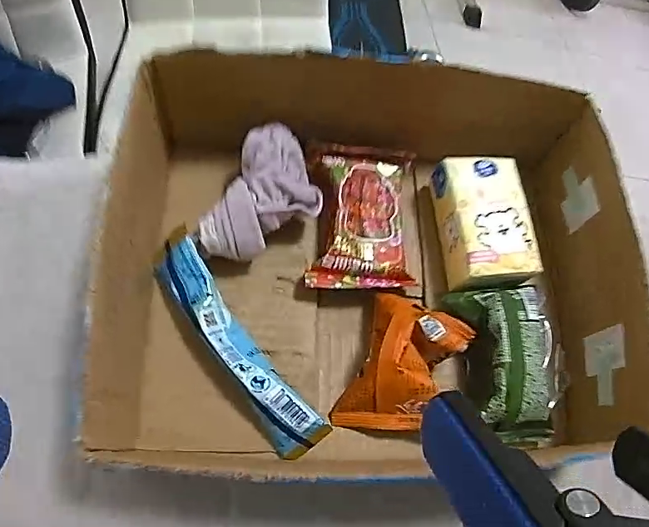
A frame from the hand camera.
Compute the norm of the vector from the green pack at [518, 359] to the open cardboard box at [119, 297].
0.234 meters

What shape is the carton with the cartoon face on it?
It is a rectangular box.

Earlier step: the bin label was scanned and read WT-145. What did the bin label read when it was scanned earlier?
WT-145

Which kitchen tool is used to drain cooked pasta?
A colander

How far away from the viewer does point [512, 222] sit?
0.329 meters

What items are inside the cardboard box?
A bundled cloth item, a blue packet, a red packet, an orange packet, a green packet and a yellow carton.

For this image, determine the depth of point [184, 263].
0.309 meters

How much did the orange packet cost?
I can't tell its price from the photo.

